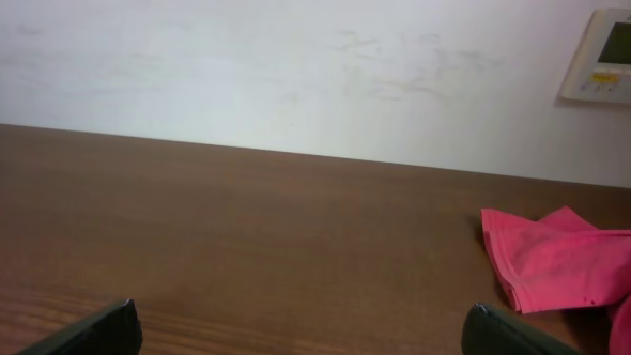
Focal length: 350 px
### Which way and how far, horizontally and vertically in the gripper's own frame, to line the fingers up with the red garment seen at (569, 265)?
right 26.4 cm; down 13.7 cm

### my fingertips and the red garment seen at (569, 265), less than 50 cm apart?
yes

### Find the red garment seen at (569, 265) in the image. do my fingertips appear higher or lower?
lower

